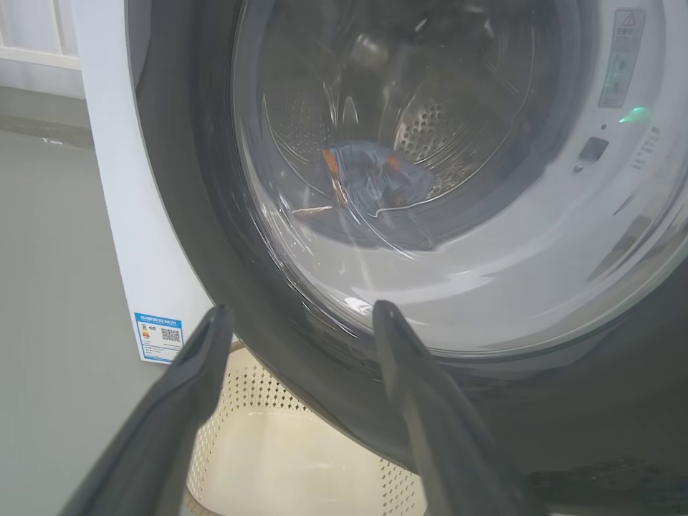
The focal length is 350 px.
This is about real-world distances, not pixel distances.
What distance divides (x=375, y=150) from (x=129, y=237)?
0.293m

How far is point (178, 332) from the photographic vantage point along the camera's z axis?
1.509 ft

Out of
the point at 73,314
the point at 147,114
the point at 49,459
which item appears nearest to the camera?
the point at 147,114

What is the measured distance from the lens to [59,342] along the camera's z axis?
19.38 inches

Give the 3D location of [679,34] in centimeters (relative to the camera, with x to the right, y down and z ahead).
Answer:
(26.5, -17.7, 27.5)

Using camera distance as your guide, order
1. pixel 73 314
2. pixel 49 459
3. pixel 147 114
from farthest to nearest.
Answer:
pixel 73 314, pixel 49 459, pixel 147 114

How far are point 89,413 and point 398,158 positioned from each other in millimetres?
513

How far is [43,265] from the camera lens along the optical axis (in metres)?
0.588

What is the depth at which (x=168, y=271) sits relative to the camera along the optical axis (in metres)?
0.395

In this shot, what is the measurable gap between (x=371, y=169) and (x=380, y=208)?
0.046 metres

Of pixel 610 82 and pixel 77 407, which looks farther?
pixel 77 407

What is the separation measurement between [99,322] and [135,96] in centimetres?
42.6

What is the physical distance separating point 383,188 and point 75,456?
0.492 meters

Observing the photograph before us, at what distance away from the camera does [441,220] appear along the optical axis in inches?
16.18

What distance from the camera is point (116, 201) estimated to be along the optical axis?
332mm

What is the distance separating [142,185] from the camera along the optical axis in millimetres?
323

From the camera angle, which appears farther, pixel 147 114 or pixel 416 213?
pixel 416 213

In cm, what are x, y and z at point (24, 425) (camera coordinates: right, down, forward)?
(-39.8, 21.1, 39.6)

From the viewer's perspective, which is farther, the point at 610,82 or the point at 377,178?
the point at 377,178

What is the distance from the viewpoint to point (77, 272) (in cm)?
59.5

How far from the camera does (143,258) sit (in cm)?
38.1

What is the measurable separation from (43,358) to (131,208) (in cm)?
32.0

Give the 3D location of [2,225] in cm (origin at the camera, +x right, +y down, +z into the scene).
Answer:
(-68.8, -6.5, 63.2)
